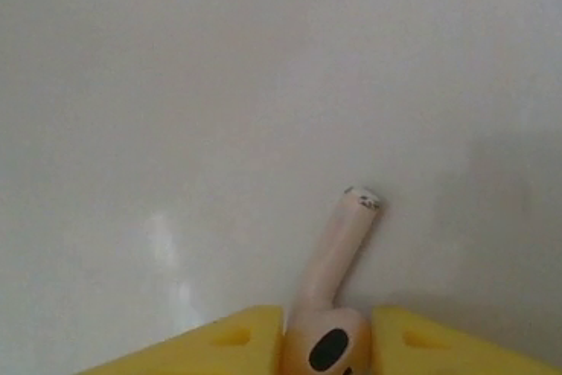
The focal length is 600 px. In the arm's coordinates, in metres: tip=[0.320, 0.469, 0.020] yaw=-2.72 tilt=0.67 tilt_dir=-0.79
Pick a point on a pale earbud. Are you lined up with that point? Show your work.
Pale earbud: pixel (328, 339)
Going straight down, the gripper lands at: (328, 336)
Error right in the image ≈ 0.002 m
Error up in the image ≈ 0.001 m
Image right, in the arm's axes = (cos(yaw), sin(yaw)) = (cos(-2.72), sin(-2.72)) = (-0.912, -0.409)
Image up, in the arm's axes = (-sin(yaw), cos(yaw)) = (0.409, -0.912)
Move = error right * image right + error up * image up = 0.002 * (-0.912, -0.409) + 0.001 * (0.409, -0.912) = (-0.001, -0.002) m
New position = tip + move = (0.320, 0.469) + (-0.001, -0.002) = (0.319, 0.467) m
Distance to move = sqrt((-0.001)^2 + (-0.002)^2) = 0.002 m
Lined up (within 0.02 m)? 0.002 < 0.02, so yes
